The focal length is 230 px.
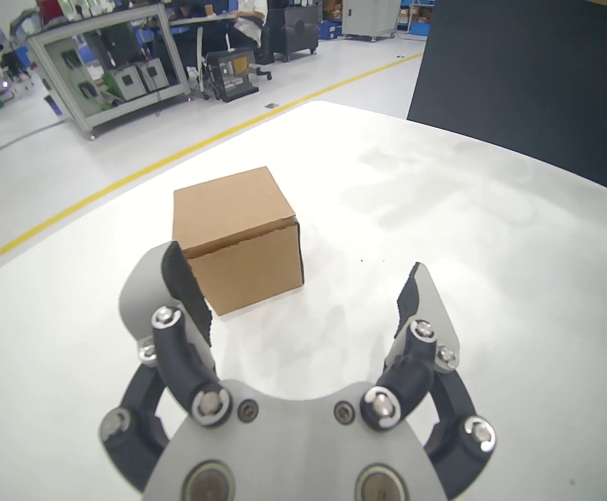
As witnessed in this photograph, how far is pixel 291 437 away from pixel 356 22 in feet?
21.959

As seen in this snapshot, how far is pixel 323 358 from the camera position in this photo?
17.6 centimetres

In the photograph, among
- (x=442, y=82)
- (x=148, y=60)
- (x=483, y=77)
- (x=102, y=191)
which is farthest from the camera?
(x=148, y=60)

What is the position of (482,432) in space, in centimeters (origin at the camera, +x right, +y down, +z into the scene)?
(5.8, 5.6, 6.4)

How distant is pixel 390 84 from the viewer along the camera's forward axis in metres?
2.593

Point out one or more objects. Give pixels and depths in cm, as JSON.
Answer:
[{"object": "white table", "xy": [474, 237], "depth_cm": 23.8}]

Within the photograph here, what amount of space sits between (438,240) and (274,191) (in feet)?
0.610

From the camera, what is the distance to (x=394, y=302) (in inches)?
7.90

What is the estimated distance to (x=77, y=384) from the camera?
0.567ft

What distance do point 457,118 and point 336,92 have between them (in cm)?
218.1

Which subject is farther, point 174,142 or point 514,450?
point 174,142

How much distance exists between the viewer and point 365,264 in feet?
0.749

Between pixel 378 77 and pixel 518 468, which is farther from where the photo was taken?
pixel 378 77

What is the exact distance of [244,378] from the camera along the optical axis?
171 millimetres

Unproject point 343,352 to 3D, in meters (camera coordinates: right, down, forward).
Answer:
(0.037, 0.078, 0.178)

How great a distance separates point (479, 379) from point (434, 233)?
0.148 m

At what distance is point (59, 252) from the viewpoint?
272mm

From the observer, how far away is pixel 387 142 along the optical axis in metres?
0.375
